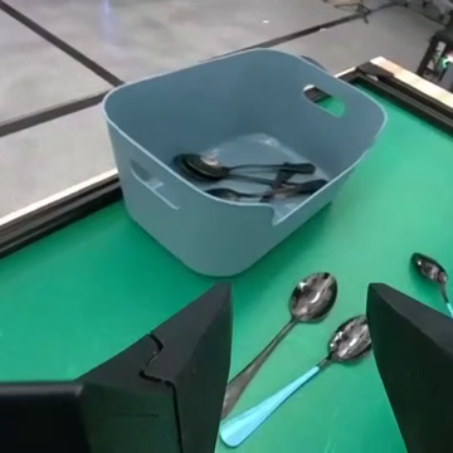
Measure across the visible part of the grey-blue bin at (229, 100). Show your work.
Actual size ≈ 28.0 cm
Edges: (125, 195), (384, 121)
Size in pixels = √((384 − 125)² + (195 − 121)²) = 269 px
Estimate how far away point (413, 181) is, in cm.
57.8
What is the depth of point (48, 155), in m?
1.623
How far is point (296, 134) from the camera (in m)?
0.522
